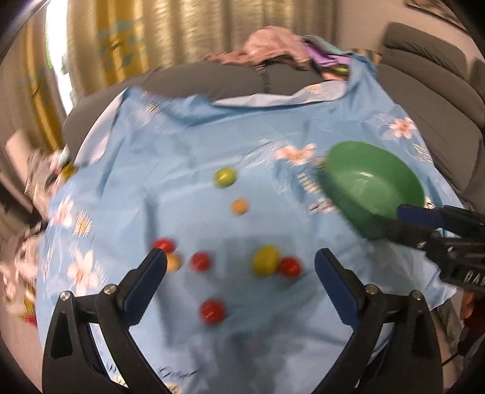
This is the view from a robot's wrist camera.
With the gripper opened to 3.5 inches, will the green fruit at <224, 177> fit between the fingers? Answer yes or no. Yes
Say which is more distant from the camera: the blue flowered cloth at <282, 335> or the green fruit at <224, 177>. The green fruit
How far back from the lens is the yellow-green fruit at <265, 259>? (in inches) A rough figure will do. About 8 inches
